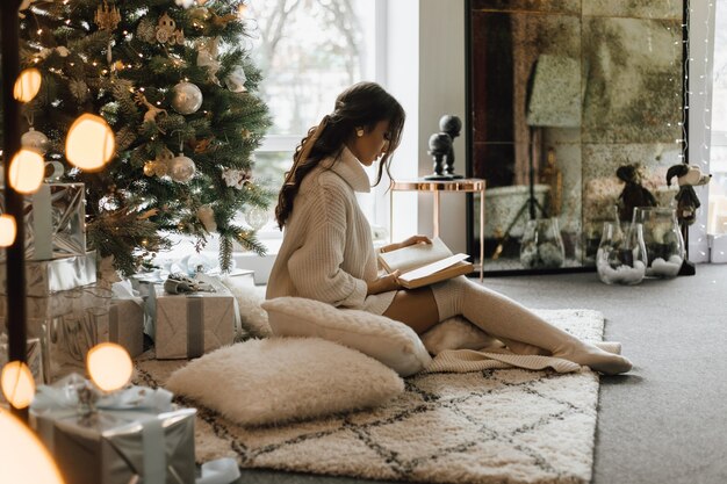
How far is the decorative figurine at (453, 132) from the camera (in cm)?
396.9
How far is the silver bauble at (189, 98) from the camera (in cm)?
260.2
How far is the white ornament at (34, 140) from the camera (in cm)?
240.8
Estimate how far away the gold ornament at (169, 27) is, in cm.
266.8
